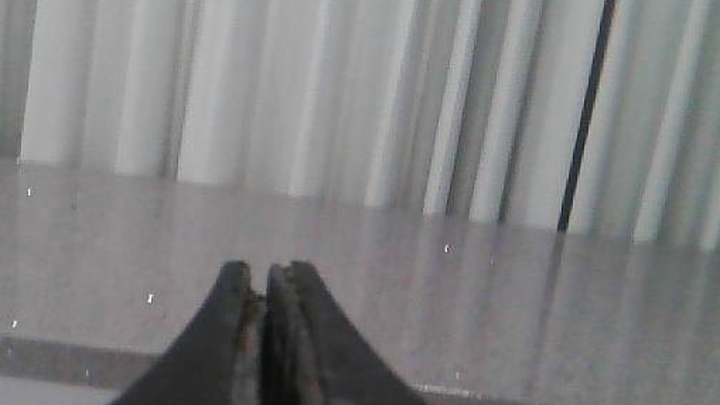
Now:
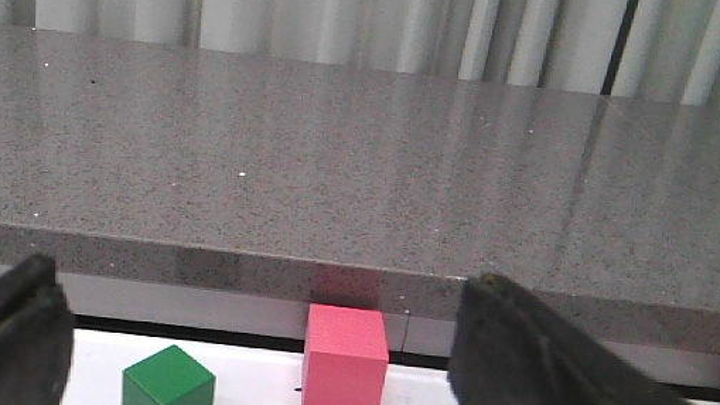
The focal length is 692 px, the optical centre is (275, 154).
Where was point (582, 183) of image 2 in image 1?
[542, 307]
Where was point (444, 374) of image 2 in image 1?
out of view
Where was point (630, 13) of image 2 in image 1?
[578, 156]
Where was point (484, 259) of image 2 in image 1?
[452, 372]
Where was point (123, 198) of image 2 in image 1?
[100, 311]
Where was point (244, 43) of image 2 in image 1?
[220, 173]
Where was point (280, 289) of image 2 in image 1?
hidden
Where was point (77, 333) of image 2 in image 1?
out of view
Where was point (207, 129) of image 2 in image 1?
[183, 251]
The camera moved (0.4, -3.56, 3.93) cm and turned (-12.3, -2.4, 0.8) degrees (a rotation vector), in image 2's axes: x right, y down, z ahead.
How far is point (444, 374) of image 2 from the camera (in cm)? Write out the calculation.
In image 1: out of view, so can't triangulate
Depth by eye ~ 60.1 cm
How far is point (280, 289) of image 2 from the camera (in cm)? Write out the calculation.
In image 1: hidden, so can't triangulate
Depth by eye ~ 58.5 cm
